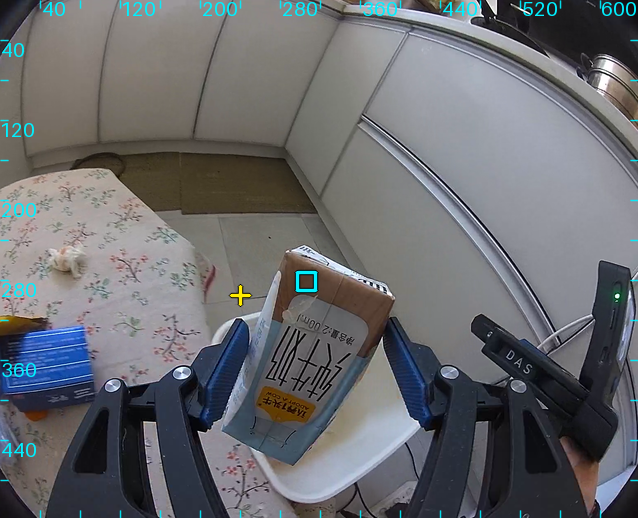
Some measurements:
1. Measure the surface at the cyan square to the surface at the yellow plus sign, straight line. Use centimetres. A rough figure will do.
It's about 53 cm.
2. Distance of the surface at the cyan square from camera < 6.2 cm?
No.
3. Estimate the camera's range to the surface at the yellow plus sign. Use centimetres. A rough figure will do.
I'd say 59 cm.
